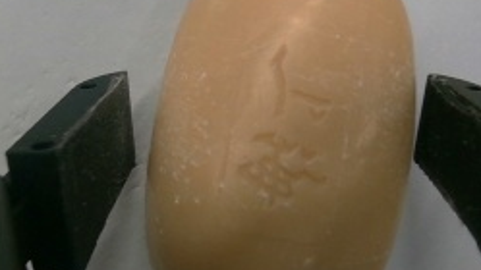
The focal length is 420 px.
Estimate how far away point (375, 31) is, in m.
0.087
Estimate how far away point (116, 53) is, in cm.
11.5
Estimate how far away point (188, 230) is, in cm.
8.0
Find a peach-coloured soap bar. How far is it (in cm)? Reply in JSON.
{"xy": [284, 134], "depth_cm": 8.0}
